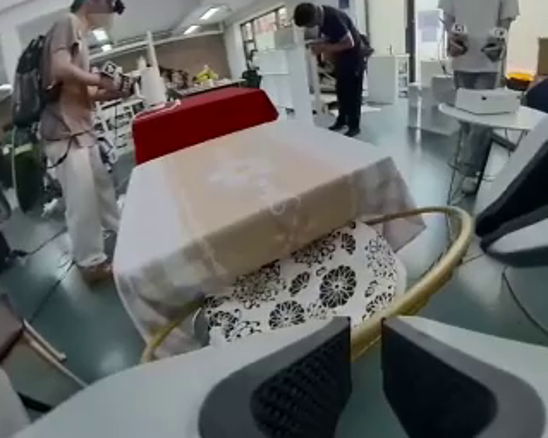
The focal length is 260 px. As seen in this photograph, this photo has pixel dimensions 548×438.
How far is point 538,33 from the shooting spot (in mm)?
1598

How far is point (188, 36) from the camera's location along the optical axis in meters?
5.358

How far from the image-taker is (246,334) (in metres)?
0.487

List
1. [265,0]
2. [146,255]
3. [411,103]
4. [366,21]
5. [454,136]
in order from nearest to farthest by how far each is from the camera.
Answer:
[146,255] → [454,136] → [411,103] → [366,21] → [265,0]

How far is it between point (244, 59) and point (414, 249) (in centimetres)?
620.1

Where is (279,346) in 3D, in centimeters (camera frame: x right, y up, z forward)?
(0.0, -4.0, 8.2)

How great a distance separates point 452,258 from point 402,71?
457.4 centimetres

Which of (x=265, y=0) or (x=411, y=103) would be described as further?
(x=265, y=0)

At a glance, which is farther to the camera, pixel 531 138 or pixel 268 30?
pixel 268 30

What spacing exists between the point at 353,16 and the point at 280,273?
502.4cm

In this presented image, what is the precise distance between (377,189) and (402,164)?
1603 millimetres

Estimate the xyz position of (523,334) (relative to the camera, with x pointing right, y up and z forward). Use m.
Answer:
(0.843, -0.462, 0.614)

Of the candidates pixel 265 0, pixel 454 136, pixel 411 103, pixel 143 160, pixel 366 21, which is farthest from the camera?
pixel 265 0

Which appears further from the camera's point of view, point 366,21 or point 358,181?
point 366,21

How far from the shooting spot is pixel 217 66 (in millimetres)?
5991

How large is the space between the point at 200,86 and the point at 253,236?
2629 millimetres

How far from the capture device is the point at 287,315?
20.47 inches

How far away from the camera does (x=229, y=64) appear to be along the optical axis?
19.491 ft

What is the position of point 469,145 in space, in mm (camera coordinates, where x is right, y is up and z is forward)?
(1233, 477, 1298)

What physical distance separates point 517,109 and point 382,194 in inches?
30.45

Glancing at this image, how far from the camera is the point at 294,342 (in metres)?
0.084

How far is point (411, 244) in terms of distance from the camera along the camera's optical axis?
46.33 inches

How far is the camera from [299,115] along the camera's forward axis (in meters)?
2.842
